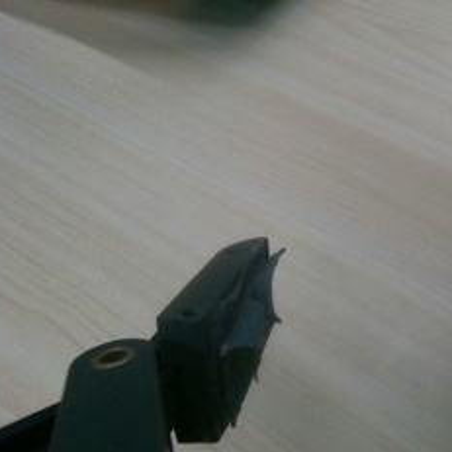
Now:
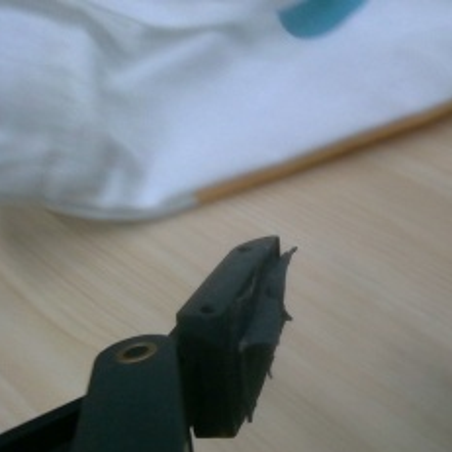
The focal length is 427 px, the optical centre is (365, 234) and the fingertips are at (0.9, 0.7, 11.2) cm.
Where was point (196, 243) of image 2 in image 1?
[148, 202]
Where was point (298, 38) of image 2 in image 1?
out of view
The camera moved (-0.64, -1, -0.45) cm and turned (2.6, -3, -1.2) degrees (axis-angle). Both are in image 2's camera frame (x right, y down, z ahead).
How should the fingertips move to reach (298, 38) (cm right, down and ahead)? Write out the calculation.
Match in image 1: out of view, so can't triangulate
Depth ≈ 20.1 cm
Right of the camera = (x - centre x) * depth / focal length = (298 - 365) * 20.1 / 427 = -3.2 cm
Down from the camera = (y - centre y) * depth / focal length = (38 - 234) * 20.1 / 427 = -9.2 cm
Offset = (right, down, depth) - fingertips = (-3.2, -9.2, 20.1) - (0.9, 0.7, 11.2) = (-4.1, -9.9, 8.9) cm
If I closed now, would that point be between the fingertips? no
